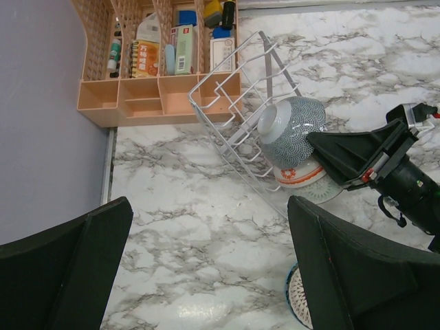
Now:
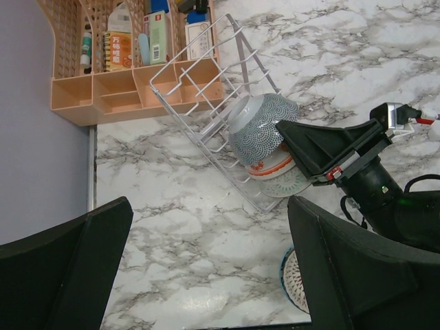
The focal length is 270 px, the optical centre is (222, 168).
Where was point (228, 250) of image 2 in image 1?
[235, 260]
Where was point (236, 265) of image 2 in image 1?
[241, 275]
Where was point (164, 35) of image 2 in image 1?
[190, 47]
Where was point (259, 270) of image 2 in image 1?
[264, 282]
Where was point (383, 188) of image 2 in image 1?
moved
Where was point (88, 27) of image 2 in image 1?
[117, 34]
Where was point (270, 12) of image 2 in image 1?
[292, 33]
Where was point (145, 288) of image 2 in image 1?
[150, 290]
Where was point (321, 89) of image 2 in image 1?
[337, 111]
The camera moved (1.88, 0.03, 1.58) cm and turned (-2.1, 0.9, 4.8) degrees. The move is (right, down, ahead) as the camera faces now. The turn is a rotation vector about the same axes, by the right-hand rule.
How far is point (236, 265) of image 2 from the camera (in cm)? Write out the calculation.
In image 1: (241, 275)
Lens distortion: small
With the camera's turn undone = (241, 275) rotated by (2.1, -0.9, -4.8) degrees = (245, 262)
Disparity in x = 245 - 236 = 9 px, too small to triangulate
Depth ≈ 50.2 cm
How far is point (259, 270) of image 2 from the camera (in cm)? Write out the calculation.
In image 1: (264, 282)
Lens distortion: small
With the camera's turn undone = (264, 282) rotated by (2.1, -0.9, -4.8) degrees = (268, 267)
Disparity in x = 268 - 259 = 9 px, too small to triangulate
Depth ≈ 49.7 cm
